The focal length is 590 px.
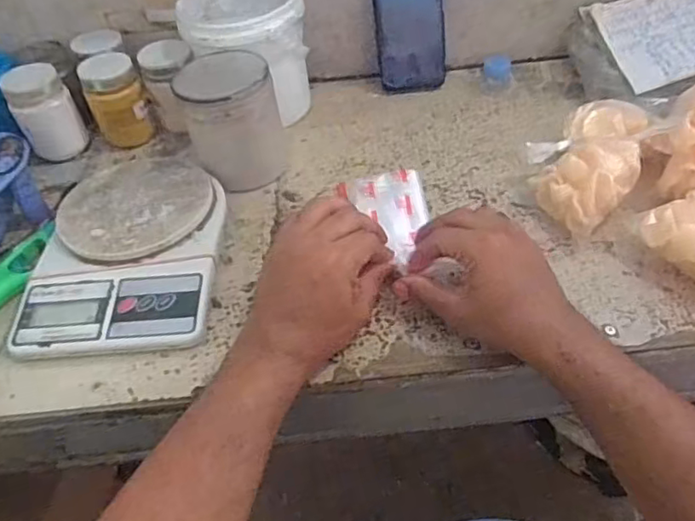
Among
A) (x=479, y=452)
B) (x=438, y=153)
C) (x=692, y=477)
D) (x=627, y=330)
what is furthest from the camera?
(x=479, y=452)

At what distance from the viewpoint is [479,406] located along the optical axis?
1.747 ft

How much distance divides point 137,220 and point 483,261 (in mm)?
298

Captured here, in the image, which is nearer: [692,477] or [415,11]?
[692,477]

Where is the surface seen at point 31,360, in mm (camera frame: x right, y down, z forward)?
(-238, 76, 455)

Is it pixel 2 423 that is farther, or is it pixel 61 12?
pixel 61 12

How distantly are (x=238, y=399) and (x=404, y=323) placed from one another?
5.83 inches

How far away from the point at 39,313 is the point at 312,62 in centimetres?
41.8

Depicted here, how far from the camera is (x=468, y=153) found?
0.593 meters

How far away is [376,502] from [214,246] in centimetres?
43.6

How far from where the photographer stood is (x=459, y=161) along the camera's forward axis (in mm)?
588

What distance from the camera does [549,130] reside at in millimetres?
600

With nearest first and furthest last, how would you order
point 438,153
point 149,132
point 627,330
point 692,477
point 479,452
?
1. point 692,477
2. point 627,330
3. point 438,153
4. point 149,132
5. point 479,452

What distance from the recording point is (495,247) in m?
0.395

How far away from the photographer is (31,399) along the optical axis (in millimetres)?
436

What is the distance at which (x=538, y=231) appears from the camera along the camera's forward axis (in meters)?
0.509

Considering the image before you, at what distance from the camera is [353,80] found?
718 mm

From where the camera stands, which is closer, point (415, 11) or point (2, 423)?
point (2, 423)

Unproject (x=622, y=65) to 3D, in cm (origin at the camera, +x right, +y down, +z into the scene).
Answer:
(28.7, -20.3, 60.3)

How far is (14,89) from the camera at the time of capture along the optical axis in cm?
59.5

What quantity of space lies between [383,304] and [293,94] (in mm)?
290

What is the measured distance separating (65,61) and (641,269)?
609mm

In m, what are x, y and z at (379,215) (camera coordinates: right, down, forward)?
(0.028, -0.038, 0.507)
